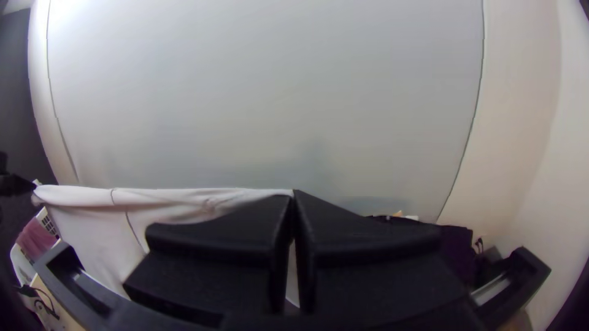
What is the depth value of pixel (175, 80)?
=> Approx. 0.28 m
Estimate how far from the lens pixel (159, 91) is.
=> Approx. 0.28 m
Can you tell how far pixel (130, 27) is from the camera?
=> Approx. 0.26 m
